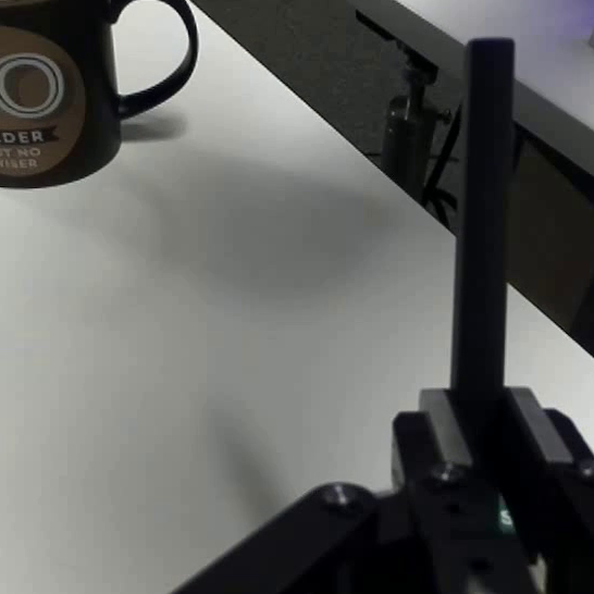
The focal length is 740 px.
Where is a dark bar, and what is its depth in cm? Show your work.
Location: (489, 130)
Opposite edges: (475, 424), (490, 38)
Apparent size = sqrt((490 - 475)**2 + (424 - 38)**2) = 386 px
Physical size ~ 8.4 cm
Depth = focal length * physical size / apparent size = 740 * 8.4 / 386 = 16.1 cm
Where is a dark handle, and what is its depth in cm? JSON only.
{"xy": [174, 83], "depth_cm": 37.1}
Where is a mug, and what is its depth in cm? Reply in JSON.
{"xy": [4, 23], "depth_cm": 29.8}
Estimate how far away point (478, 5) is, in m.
0.508
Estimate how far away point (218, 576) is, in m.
0.101
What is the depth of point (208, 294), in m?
0.317
